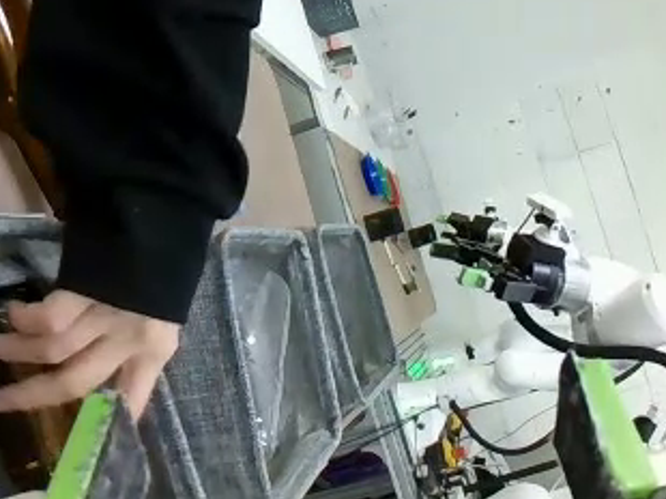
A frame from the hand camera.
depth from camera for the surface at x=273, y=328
80.8 centimetres
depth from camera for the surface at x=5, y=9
45.9 centimetres
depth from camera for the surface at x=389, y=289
232.8 centimetres
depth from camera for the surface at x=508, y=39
355.4 centimetres
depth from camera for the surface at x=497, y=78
357.8 centimetres
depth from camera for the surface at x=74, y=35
36.4 centimetres
